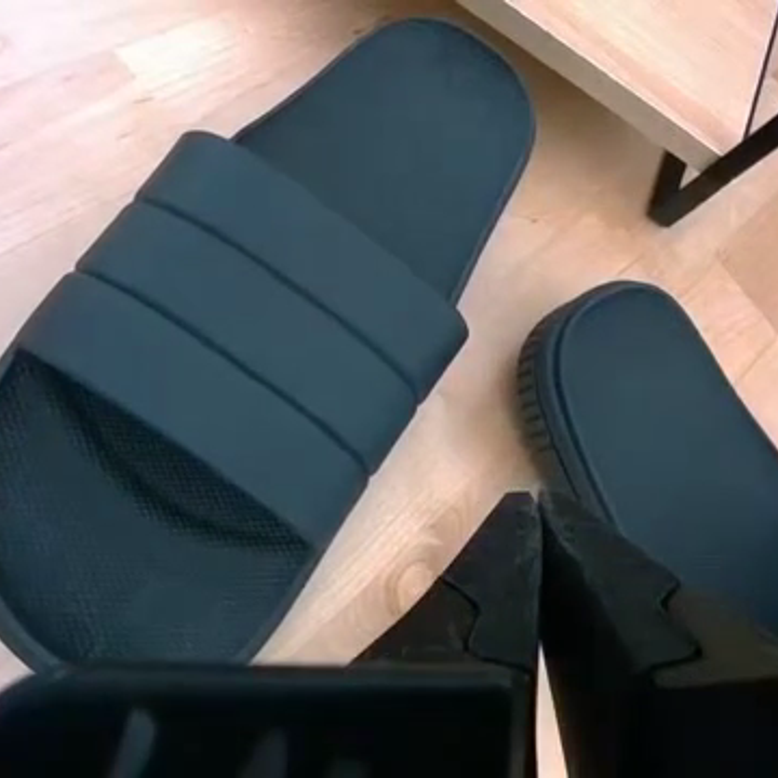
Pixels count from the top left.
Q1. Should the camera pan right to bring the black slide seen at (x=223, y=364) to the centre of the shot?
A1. No

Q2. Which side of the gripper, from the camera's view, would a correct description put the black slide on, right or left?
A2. Left

